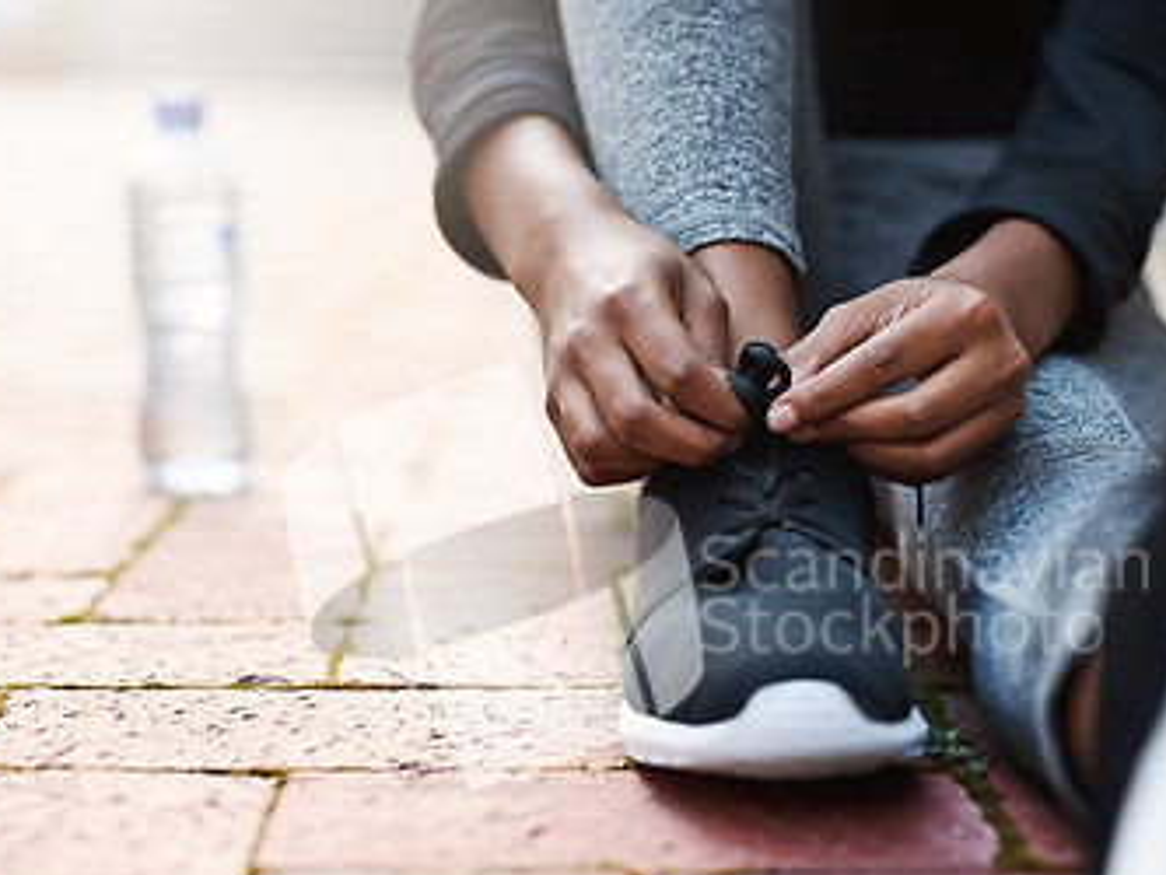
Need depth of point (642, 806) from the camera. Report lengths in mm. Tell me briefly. Point (642, 806) lies at roughly 833 millimeters from the camera.
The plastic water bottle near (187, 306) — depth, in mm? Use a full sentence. The plastic water bottle near (187, 306) is at a depth of 1523 millimeters.
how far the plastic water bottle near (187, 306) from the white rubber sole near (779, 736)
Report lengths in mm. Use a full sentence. The plastic water bottle near (187, 306) and the white rubber sole near (779, 736) sit about 827 millimeters from each other.
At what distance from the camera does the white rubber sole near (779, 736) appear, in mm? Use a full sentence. The depth of the white rubber sole near (779, 736) is 793 millimeters.
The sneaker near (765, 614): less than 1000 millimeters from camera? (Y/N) Y.
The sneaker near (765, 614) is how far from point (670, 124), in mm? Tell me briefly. Point (670, 124) and the sneaker near (765, 614) are 201 millimeters apart.
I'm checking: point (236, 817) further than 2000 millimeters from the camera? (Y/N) N.
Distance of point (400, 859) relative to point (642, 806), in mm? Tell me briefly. As the crow flies, point (642, 806) to point (400, 859) is 86 millimeters.
